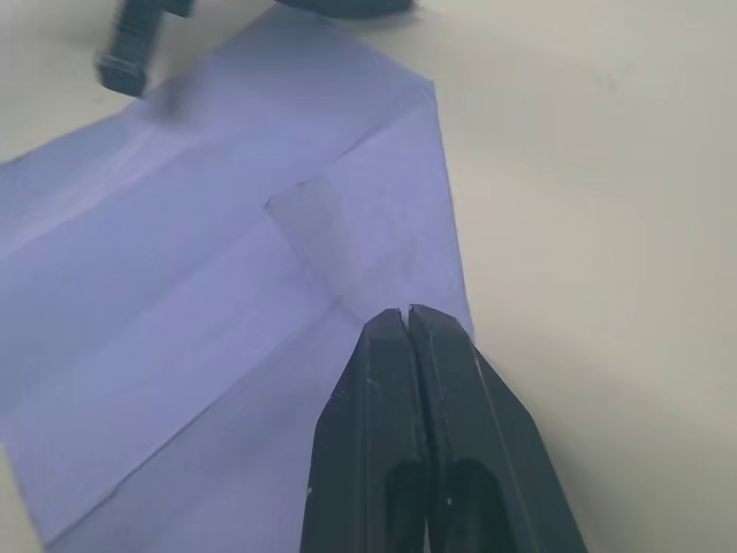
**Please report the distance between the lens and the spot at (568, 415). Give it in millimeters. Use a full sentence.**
The distance between the lens and the spot at (568, 415) is 90 mm.

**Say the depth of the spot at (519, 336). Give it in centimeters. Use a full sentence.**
The range from the camera to the spot at (519, 336) is 10.4 cm.

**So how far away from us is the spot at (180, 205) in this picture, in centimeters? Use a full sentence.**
Looking through the camera, the spot at (180, 205) is about 12.3 cm away.

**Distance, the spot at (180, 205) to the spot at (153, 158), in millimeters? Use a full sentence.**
Between the spot at (180, 205) and the spot at (153, 158), the distance is 21 mm.

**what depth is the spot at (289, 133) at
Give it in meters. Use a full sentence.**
The spot at (289, 133) has a depth from the camera of 0.130 m.

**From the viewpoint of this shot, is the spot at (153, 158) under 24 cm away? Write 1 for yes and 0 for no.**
1

